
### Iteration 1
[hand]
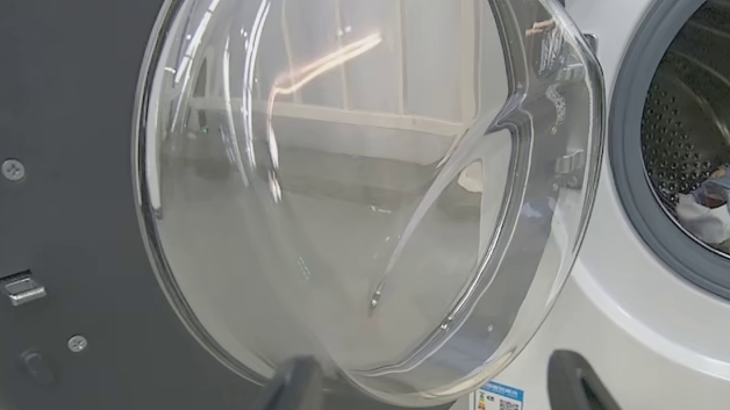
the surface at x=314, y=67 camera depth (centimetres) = 25.5

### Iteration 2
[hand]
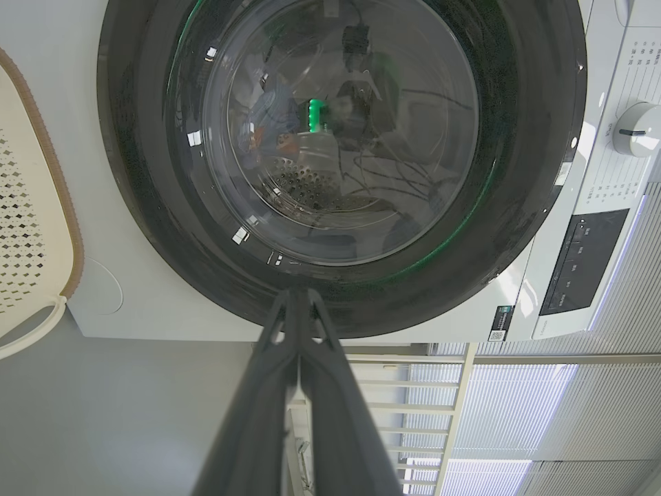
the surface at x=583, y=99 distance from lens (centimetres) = 28.0
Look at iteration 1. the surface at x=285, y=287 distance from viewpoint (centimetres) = 24.6
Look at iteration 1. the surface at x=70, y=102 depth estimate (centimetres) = 20.8
